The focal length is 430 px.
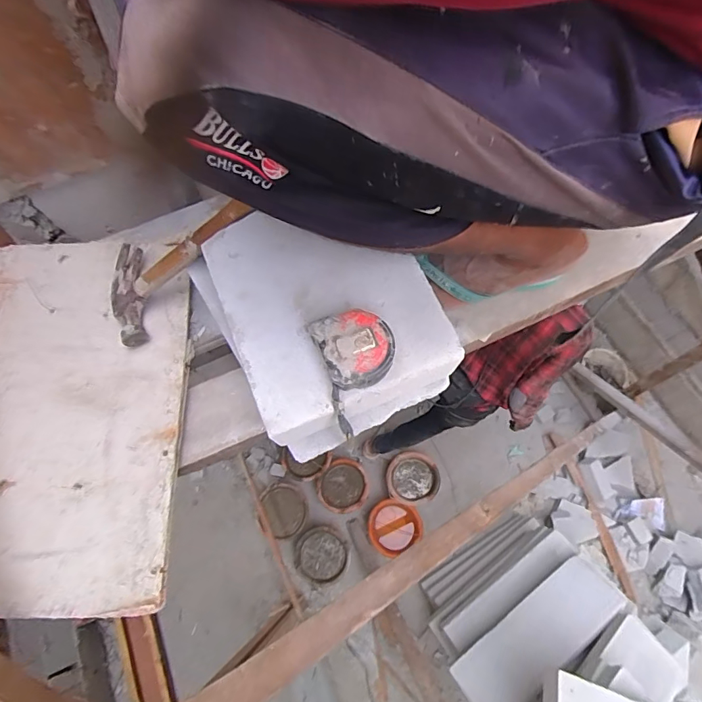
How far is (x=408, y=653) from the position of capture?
169.7 cm

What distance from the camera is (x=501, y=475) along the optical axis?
2.324 metres

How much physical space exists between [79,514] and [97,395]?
13.8 centimetres

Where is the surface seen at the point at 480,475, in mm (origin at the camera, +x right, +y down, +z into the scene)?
(687, 662, 2308)

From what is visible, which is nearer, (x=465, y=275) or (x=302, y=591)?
(x=465, y=275)

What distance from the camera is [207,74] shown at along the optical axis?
22.8 cm

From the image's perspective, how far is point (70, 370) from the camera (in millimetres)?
544

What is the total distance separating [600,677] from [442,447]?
1.156 meters

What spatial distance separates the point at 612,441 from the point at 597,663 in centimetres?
131.7

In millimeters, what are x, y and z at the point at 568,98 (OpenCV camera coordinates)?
(128, -148, 255)

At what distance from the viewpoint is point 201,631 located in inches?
82.29

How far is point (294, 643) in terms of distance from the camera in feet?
1.797

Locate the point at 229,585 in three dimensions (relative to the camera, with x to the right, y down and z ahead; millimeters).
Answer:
(-631, 1215, 2245)

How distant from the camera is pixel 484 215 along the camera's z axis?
0.315m

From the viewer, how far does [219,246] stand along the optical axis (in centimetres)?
44.5

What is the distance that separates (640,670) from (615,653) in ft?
0.216

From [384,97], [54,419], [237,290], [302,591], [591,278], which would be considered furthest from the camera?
[302,591]

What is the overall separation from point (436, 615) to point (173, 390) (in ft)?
5.551

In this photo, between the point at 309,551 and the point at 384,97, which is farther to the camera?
the point at 309,551

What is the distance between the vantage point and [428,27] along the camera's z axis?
22.8 cm

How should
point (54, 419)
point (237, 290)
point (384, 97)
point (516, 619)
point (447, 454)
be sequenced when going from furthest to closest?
point (447, 454)
point (516, 619)
point (54, 419)
point (237, 290)
point (384, 97)

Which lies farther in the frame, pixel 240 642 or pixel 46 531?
pixel 240 642

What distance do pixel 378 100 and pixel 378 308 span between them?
8.33 inches
